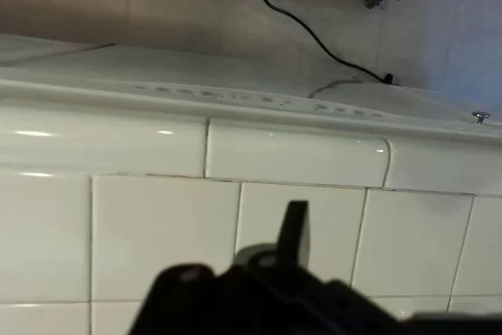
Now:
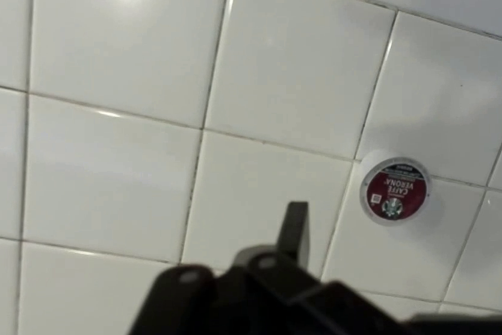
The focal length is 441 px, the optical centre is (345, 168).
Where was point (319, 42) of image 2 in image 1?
[180, 216]
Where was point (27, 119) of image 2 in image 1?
out of view
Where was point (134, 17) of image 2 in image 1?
[12, 228]
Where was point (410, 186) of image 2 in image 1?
hidden
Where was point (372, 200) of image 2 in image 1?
out of view
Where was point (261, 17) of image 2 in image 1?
[125, 208]
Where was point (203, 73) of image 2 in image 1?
[82, 259]
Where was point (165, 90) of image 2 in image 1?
[50, 278]
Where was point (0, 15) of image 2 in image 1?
out of view
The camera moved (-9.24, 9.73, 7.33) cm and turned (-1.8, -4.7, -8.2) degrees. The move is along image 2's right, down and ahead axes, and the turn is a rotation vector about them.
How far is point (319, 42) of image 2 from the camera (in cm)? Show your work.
Match in image 1: (180, 216)
Lens distortion: small
With the camera's turn undone = (180, 216) rotated by (1.8, 4.7, 8.2) degrees = (216, 180)
Shift in y = 180 − 42 = 138 px
Pixels from centre = 180 − 168 = 12 px
Depth = (focal length × move down − pixels from centre × move ahead) ÷ shift = (441 × 9.73 − 12 × 7.33) ÷ 138 = (4290.93 − 87.96) ÷ 138 = 4202.97 ÷ 138 = 30.5 cm
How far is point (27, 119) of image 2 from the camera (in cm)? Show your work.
Match in image 1: out of view, so can't triangulate
Depth by eye ≈ 29.6 cm
